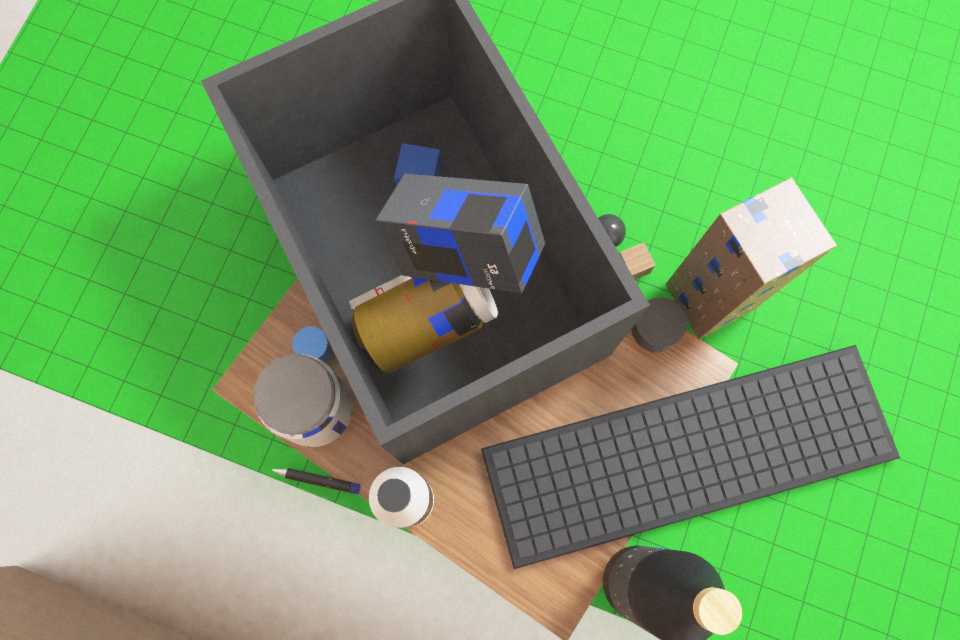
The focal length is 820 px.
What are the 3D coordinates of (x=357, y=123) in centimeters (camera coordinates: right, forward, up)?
(-14.1, 95.1, 22.7)

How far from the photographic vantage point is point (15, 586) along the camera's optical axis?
1.368 metres

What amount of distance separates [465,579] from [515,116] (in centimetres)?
97.9

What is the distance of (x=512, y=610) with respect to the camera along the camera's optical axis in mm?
1486

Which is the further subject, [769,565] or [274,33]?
[274,33]

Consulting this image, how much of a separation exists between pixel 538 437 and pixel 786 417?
270mm

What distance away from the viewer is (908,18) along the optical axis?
3.392 feet

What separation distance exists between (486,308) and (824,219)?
0.464m

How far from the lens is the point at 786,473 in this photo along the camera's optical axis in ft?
2.887

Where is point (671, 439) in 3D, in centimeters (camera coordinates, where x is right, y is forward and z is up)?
(20.7, 89.1, -12.9)

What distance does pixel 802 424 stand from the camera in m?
0.893

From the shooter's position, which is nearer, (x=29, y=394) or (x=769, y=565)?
(x=769, y=565)

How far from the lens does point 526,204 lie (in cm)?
69.7

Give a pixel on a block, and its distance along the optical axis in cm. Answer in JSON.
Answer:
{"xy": [638, 260], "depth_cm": 92.4}

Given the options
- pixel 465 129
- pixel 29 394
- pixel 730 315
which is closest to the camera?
pixel 730 315

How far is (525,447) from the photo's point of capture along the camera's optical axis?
889 mm

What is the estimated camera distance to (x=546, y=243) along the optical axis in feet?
2.972

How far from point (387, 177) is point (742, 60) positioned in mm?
462

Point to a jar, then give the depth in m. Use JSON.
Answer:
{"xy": [303, 400], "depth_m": 0.801}
